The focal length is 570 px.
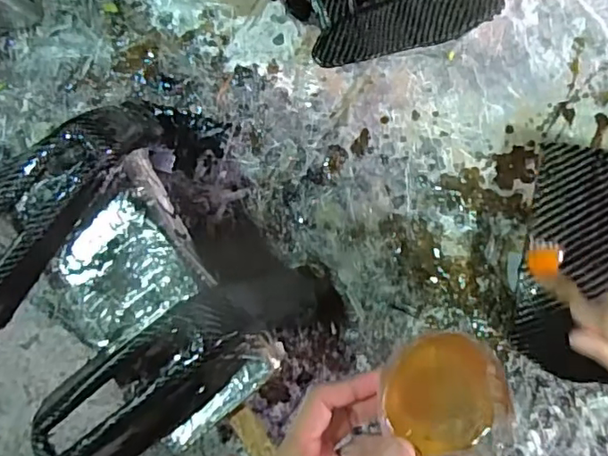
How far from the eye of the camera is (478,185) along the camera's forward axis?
0.59 m

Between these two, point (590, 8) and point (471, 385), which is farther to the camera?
point (590, 8)

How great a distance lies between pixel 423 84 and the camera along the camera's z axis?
1.941ft

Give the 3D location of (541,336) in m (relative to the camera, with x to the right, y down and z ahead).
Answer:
(0.186, 0.081, 0.468)

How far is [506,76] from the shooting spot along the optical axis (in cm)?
58.3

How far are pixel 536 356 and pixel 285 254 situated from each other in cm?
24.8

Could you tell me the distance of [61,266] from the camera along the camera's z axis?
0.43 meters

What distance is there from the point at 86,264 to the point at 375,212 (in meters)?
0.29

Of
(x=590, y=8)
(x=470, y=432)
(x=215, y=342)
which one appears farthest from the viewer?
(x=590, y=8)

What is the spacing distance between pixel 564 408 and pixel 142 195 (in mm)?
448

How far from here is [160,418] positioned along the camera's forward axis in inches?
16.68

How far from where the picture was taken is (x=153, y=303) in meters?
0.44

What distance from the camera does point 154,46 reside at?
600 mm

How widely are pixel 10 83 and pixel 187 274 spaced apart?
0.34 m

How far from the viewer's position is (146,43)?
1.970 ft

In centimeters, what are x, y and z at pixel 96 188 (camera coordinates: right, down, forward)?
(-15.1, -3.1, 41.8)

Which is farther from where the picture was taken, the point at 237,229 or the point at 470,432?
the point at 237,229

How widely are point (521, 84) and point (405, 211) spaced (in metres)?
0.18

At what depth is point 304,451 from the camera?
35.9cm

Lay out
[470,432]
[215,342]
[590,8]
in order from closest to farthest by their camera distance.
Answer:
[470,432], [215,342], [590,8]

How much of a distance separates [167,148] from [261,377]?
27.0 centimetres

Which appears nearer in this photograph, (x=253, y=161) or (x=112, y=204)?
(x=112, y=204)

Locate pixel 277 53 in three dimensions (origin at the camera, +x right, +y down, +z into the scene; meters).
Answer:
(-0.029, -0.193, 0.600)
